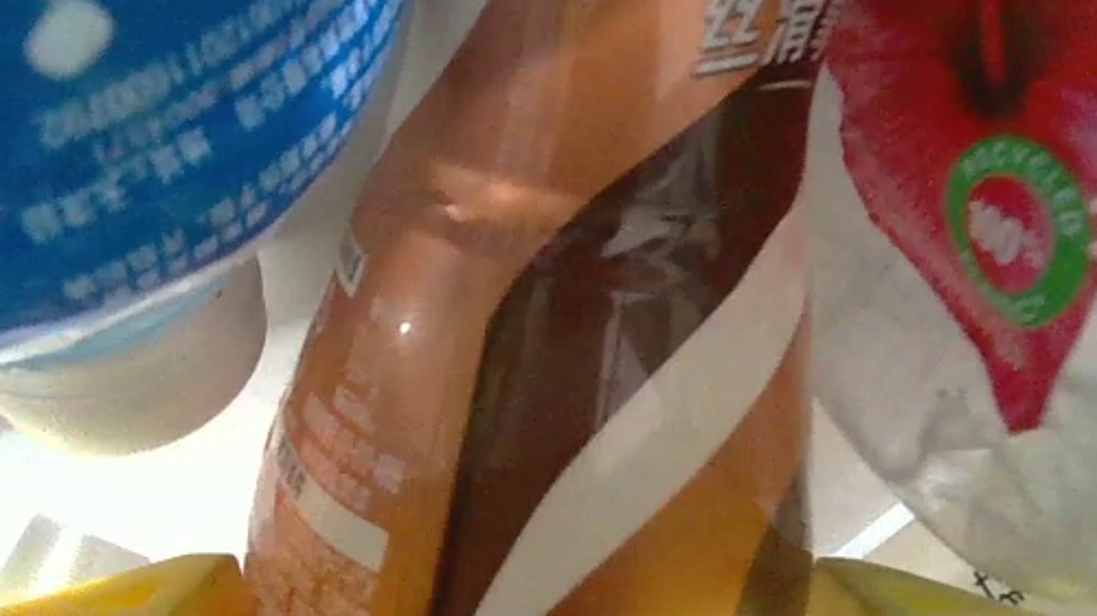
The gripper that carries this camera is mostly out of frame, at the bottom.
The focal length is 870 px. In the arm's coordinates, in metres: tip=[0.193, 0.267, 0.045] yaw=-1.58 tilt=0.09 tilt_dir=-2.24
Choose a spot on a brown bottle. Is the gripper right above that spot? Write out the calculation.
Brown bottle: at (543, 380)
Spot straight below the gripper: (528, 599)
Gap right in the image ≈ 0.000 m
Gap up in the image ≈ 0.037 m
Image right, in the arm's axes = (cos(yaw), sin(yaw)) = (cos(-1.58), sin(-1.58)) = (-0.009, -1.000)
Image up, in the arm's axes = (-sin(yaw), cos(yaw)) = (1.000, -0.009)
Move = gap right × image right + gap up × image up = 0.000 × (-0.009, -1.000) + 0.037 × (1.000, -0.009) = (0.037, 0.000) m
Goal = tip + move = (0.193, 0.267) + (0.037, 0.000) = (0.230, 0.267) m
Length of the move = √(0.037² + 0.000²) = 0.037 m
Lined up (within 0.02 m)? 0.037 ≥ 0.02, so no
